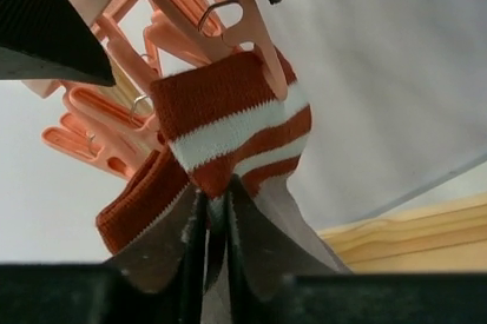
Determine whether the grey-brown sock at pixel (229, 125) is within 0.01 meters of the end-effector fingertips.
No
